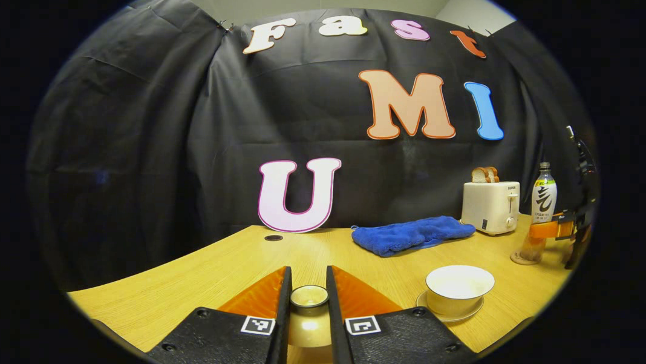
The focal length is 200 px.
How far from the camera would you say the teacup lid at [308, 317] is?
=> Looks like 3.0 in.
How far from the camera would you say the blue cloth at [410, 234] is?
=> Looks like 17.0 in.
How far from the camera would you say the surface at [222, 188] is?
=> Looks like 28.7 in.
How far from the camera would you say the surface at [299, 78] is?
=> Looks like 29.7 in.
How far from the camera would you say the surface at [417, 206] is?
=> Looks like 28.0 in.
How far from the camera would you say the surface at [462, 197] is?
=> Looks like 26.6 in.
